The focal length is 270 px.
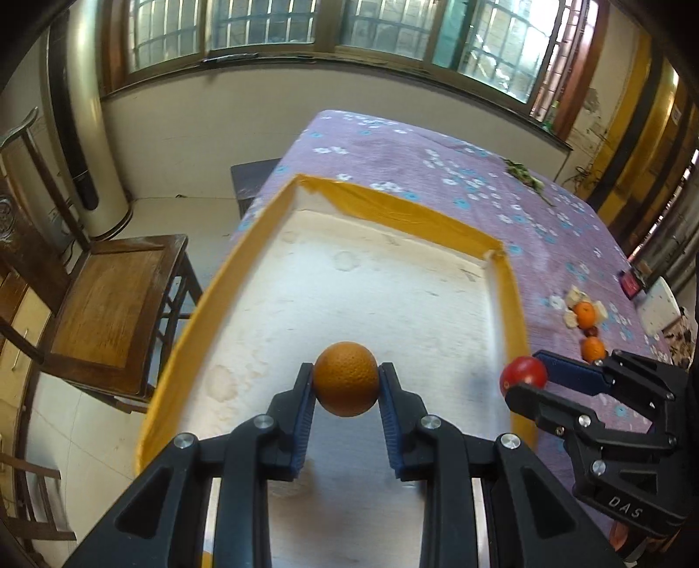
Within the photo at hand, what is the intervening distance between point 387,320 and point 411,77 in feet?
4.024

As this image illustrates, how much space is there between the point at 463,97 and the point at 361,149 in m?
0.989

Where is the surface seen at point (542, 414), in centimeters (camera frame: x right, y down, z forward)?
(9.6, 5.5, 9.6)

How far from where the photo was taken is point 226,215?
1.385 metres

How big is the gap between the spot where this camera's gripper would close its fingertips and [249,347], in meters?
0.081

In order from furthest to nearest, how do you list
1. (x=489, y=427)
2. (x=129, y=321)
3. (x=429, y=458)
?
(x=129, y=321) > (x=489, y=427) > (x=429, y=458)

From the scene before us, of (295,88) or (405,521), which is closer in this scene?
(405,521)

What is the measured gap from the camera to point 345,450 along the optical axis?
0.492 feet

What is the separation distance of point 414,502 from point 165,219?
69.62 inches

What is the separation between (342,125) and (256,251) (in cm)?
41.8

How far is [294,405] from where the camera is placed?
89mm

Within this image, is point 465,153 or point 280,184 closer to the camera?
point 280,184

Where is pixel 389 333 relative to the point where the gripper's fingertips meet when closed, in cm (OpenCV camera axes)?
(3.5, -1.0, 7.6)

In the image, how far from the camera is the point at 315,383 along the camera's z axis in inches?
4.11

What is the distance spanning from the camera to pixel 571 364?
4.51 inches

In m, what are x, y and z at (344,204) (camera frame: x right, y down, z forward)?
(-0.001, -0.098, 0.259)

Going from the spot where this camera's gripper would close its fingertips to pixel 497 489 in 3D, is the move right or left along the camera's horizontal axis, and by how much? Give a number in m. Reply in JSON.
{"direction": "right", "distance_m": 0.044}

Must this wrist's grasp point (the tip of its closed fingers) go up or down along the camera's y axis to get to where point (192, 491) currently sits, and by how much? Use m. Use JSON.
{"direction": "down", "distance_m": 0.017}

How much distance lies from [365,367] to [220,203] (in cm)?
166.5

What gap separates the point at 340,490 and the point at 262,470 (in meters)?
0.101

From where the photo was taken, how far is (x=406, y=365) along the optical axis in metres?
0.193

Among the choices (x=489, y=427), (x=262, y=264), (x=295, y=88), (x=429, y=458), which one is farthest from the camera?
(x=295, y=88)

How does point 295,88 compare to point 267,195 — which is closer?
point 267,195

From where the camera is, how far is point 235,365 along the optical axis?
0.167 metres

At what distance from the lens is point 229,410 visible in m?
0.149

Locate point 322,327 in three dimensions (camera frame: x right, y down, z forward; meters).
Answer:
(-0.017, 0.020, 0.198)

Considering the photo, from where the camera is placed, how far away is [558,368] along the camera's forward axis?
12.2 cm
